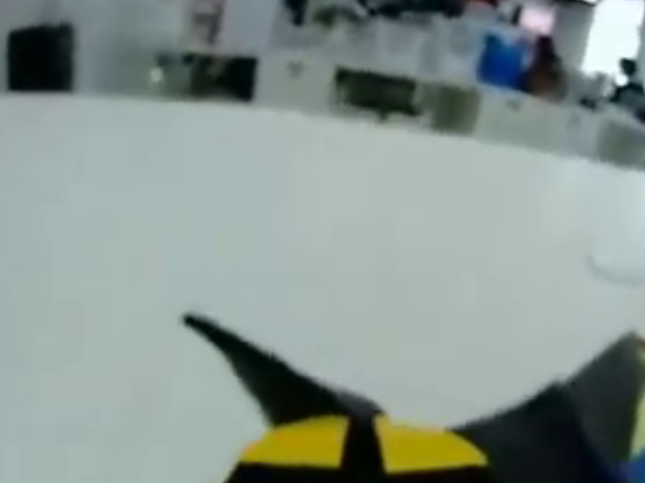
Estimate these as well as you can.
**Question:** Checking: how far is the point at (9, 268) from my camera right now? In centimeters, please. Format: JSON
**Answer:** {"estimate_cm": 36.0}

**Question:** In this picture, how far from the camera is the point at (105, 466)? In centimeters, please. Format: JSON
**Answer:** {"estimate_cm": 21.8}

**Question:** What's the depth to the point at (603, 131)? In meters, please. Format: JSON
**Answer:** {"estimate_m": 2.221}

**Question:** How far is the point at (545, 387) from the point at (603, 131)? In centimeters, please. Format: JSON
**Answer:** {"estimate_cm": 253.1}

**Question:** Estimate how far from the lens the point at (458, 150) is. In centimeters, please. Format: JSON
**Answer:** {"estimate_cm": 87.9}

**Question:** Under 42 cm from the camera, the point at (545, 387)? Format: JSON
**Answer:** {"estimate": true}

